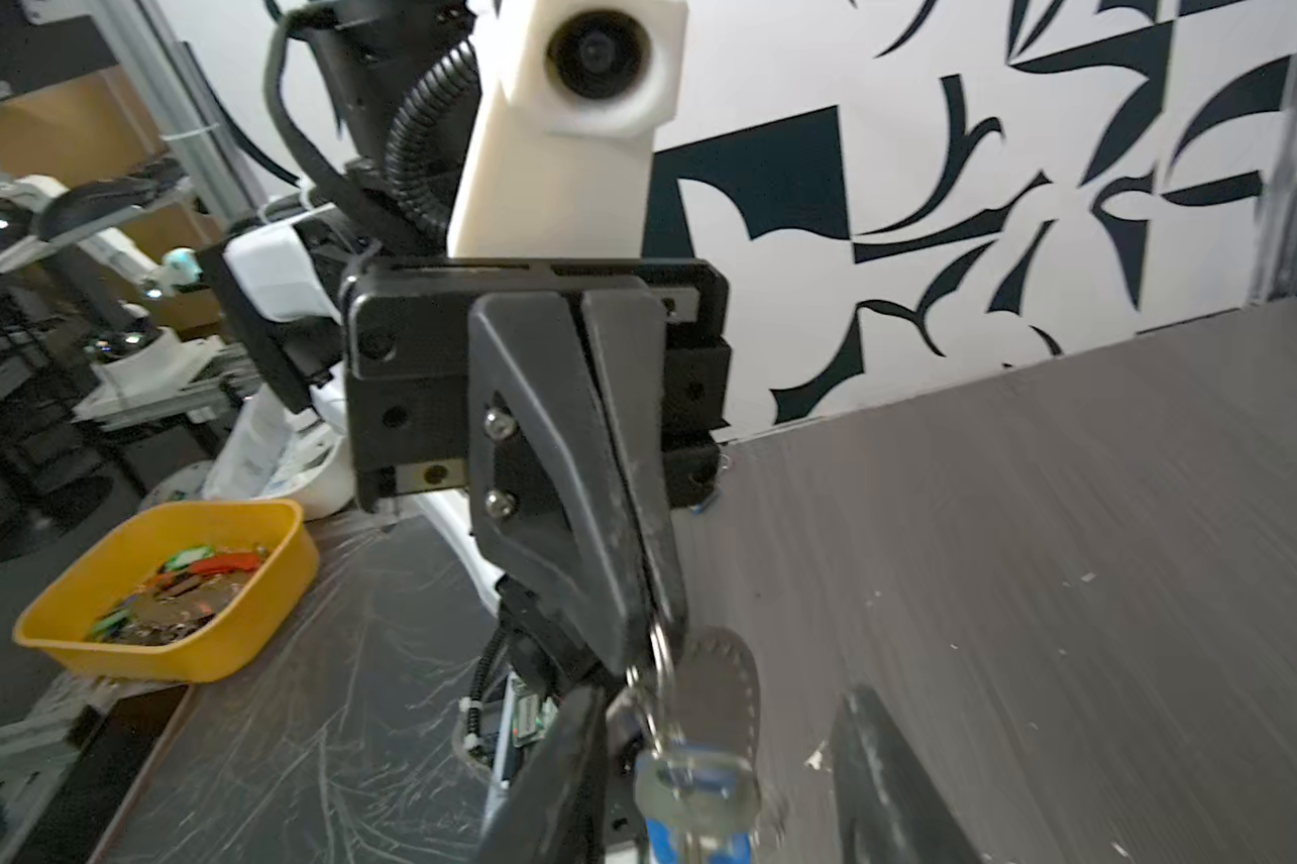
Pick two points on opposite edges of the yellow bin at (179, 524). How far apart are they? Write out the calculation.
Actual size ~ 25.4 cm
Opposite edges: (42, 593), (304, 590)
Apparent size = sqrt((304 - 42)**2 + (593 - 590)**2) = 262 px
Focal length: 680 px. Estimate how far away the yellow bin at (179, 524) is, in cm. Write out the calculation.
Depth = focal length * actual size / apparent size = 680 * 25.4 / 262 = 65.9 cm
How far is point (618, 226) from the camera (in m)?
0.182
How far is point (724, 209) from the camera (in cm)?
68.5
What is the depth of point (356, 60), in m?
0.201
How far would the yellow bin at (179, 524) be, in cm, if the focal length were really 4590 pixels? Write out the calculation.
Depth = focal length * actual size / apparent size = 4590 * 25.4 / 262 = 445.0 cm
